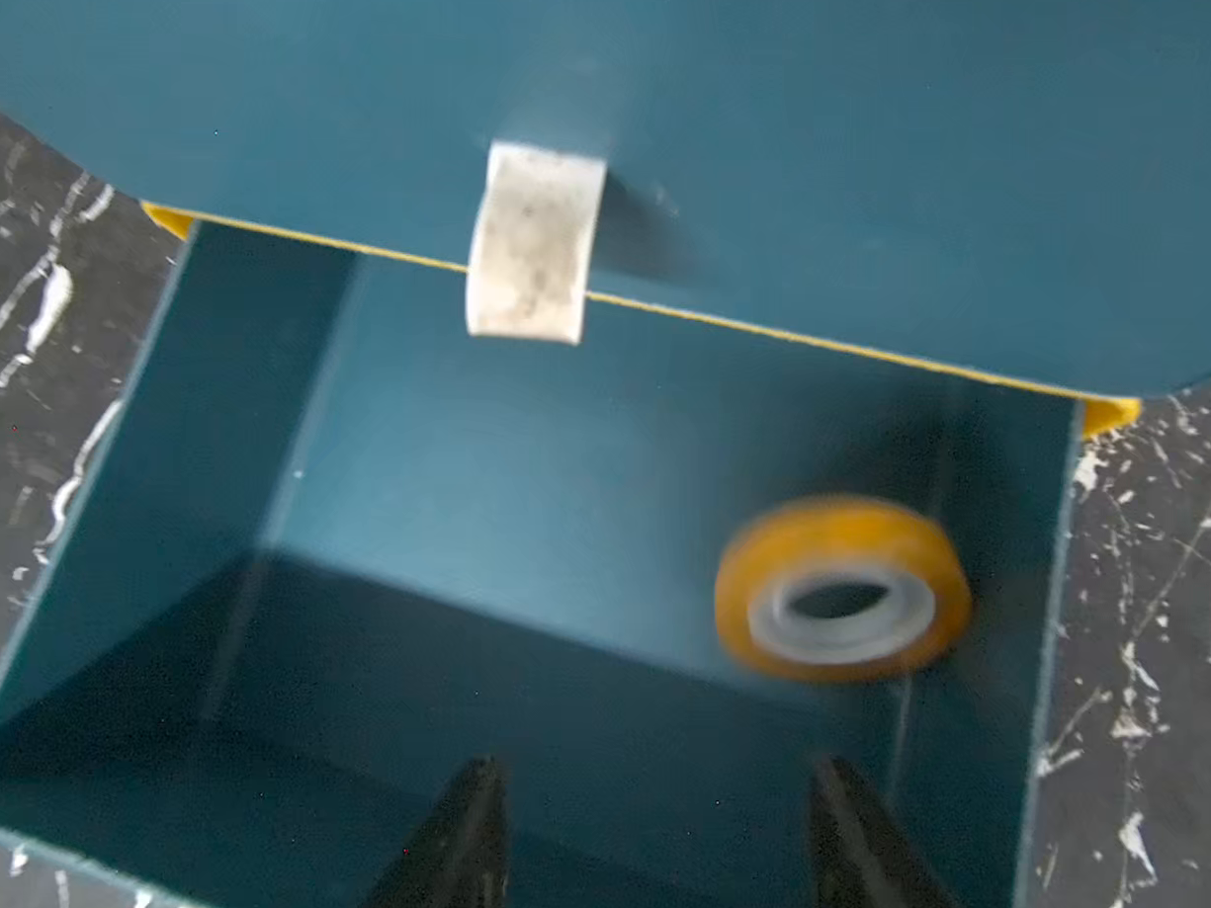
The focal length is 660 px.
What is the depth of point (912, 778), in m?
0.154
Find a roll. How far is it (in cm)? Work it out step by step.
Pixel: (841, 620)
Endpoints: (716, 589), (969, 589)
Size in pixels = 969 - 716 = 253 px
True size ≈ 5.6 cm
Distance from the camera = focal length × true size / size in pixels = 660 × 5.6 / 253 = 14.6 cm
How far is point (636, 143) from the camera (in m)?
0.074
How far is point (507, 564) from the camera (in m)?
0.180
